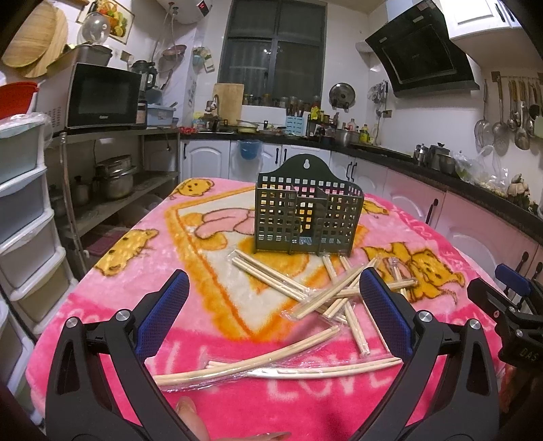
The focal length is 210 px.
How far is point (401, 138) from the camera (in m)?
1.42
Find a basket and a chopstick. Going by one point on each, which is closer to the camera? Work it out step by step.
Basket: pixel (306, 210), depth ≈ 39.7 cm
Chopstick: pixel (359, 368), depth ≈ 14.9 cm
Depths: 14.9 < 39.7
Closer: chopstick
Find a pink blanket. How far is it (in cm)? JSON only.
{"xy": [230, 317], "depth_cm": 21.4}
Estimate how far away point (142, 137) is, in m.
1.45
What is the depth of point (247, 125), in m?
1.84
